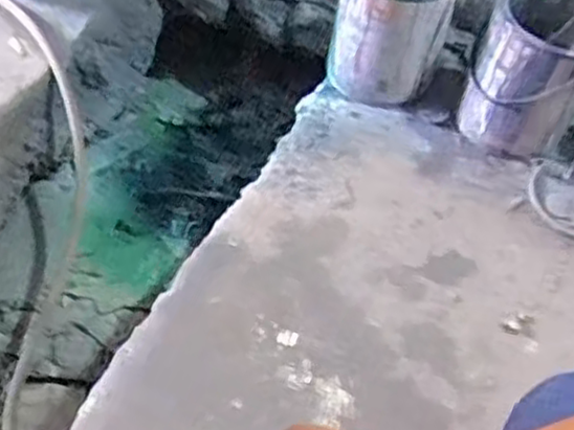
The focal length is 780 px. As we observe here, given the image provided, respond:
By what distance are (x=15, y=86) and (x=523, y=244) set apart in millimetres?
772

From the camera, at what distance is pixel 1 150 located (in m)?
1.15

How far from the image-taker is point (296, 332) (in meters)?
0.94

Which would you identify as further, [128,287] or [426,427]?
[128,287]

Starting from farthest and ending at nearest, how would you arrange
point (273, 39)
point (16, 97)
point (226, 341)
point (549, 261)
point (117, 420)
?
point (273, 39), point (16, 97), point (549, 261), point (226, 341), point (117, 420)

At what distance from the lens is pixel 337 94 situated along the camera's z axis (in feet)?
4.04

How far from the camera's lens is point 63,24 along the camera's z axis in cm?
136.7

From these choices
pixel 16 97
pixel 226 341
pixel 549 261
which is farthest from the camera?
pixel 16 97

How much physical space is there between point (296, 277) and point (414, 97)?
39.5 cm

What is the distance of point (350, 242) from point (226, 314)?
201 mm

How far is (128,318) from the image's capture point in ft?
3.97

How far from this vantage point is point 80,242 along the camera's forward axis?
125.2cm

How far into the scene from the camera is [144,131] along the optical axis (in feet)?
4.85

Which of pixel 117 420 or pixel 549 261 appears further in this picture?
pixel 549 261

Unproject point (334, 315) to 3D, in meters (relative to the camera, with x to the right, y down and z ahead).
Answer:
(0.058, 0.124, 0.956)

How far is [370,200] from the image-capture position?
108.1 cm

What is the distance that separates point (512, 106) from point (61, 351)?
0.74 metres

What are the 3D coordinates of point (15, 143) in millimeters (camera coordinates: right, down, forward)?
(-412, -108, 1178)

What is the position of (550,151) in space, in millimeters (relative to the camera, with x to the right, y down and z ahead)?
(376, -91, 1131)

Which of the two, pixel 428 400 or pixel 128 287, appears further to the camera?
pixel 128 287

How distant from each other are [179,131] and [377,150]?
1.675 ft

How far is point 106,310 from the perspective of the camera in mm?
1213

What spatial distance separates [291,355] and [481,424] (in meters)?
0.23
